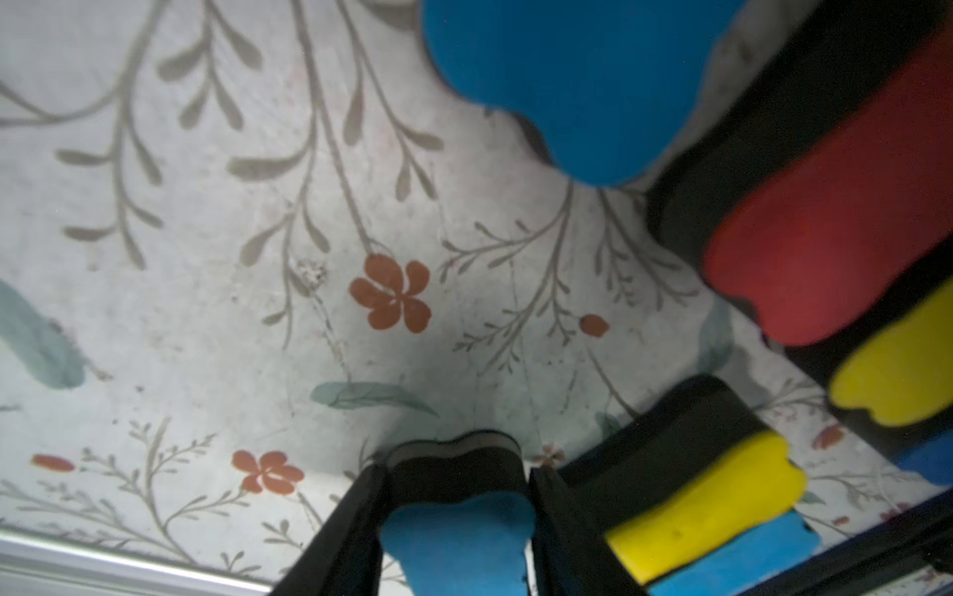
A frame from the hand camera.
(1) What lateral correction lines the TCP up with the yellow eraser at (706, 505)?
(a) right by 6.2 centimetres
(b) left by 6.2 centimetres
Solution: (a)
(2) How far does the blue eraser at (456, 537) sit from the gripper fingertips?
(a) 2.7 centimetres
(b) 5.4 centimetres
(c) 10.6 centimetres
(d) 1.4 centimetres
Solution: (d)
